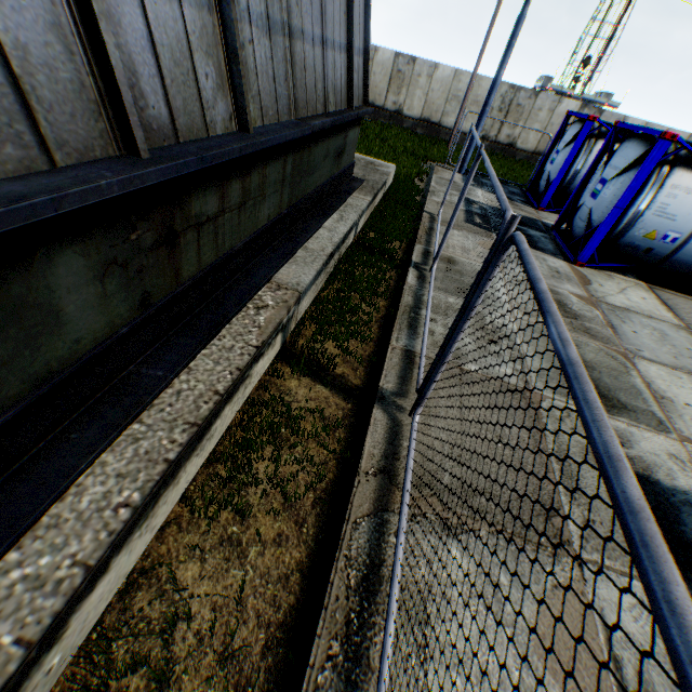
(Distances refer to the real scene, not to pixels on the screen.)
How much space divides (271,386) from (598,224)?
906 centimetres

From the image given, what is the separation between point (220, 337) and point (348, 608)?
244 cm

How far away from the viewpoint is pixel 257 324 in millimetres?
3602

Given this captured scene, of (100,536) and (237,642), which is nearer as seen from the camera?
(100,536)

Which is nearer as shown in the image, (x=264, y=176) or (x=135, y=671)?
(x=135, y=671)

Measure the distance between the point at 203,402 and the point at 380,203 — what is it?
8.34 m

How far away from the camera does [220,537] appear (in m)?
2.65

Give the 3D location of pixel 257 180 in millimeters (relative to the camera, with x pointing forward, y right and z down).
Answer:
(3963, -1009, -1901)

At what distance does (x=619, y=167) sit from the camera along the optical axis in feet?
27.7

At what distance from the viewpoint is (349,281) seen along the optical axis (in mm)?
5770

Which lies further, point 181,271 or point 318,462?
point 318,462

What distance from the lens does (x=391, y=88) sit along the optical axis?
21.3 meters

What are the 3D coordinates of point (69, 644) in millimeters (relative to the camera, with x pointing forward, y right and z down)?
(1835, -1465, 1586)

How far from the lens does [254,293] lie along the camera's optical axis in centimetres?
395

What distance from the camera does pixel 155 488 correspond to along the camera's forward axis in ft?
7.21

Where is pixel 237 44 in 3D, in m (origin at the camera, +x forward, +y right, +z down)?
(2.92, -0.92, -2.54)

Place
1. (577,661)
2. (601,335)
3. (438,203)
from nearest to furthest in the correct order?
(577,661), (601,335), (438,203)

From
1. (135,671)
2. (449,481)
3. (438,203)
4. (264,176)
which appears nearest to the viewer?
(135,671)

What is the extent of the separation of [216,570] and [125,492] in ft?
2.99

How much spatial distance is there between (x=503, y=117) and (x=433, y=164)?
8.72 meters

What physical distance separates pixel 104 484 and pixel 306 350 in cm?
267

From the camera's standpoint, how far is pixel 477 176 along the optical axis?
50.5 feet

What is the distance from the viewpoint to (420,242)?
7.78 m
